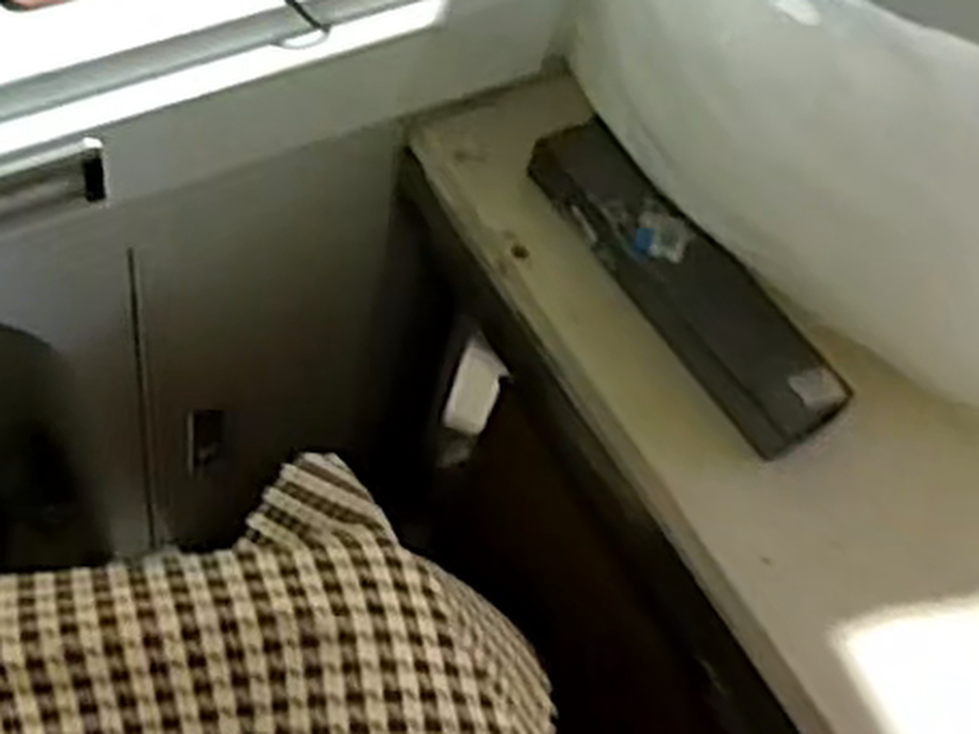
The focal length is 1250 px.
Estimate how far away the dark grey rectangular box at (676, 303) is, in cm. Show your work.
Endpoints: (556, 131), (813, 436)
Real size ≈ 20.2 cm
Size in pixels = √((813 - 556)² + (436 - 131)²) = 399 px
Distance from the camera = focal length × real size / size in pixels = 1250 × 20.2 / 399 = 63.3 cm
